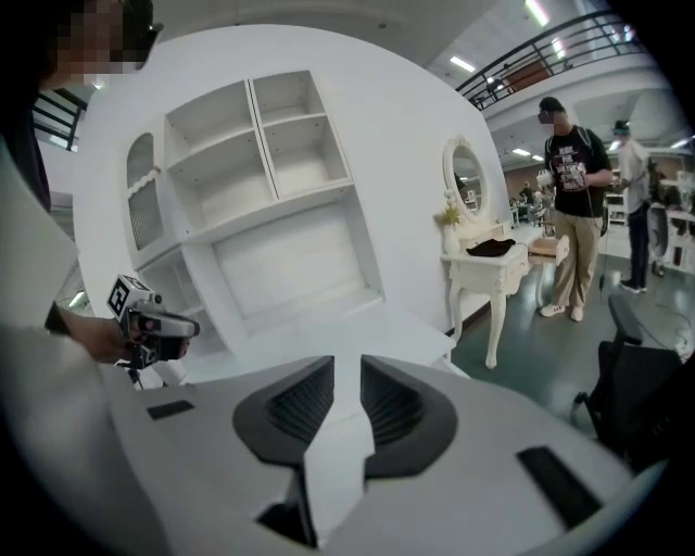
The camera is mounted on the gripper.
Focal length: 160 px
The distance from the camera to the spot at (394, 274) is 97.7 centimeters.
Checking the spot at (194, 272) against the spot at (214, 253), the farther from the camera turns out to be the spot at (214, 253).
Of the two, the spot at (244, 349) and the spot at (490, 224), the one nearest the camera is the spot at (244, 349).
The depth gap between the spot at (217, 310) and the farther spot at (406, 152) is 28.7 centimeters.
